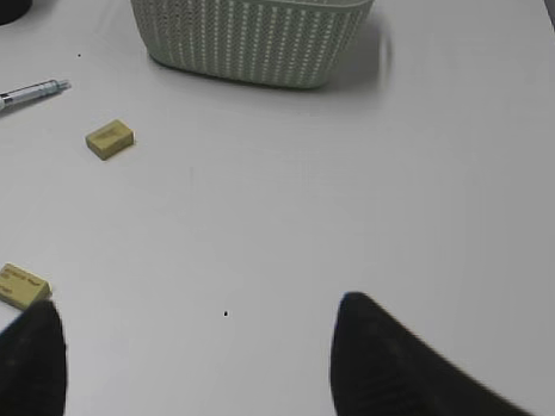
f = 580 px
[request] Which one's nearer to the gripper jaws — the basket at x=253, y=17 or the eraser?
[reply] The eraser.
